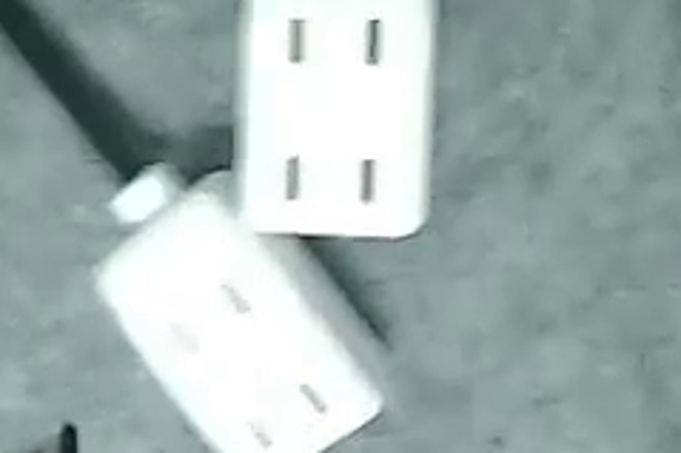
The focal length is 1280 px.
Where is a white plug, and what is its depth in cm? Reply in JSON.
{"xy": [337, 21], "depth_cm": 19.9}
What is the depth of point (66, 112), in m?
0.231
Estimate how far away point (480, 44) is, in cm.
21.4
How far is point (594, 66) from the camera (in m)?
0.211
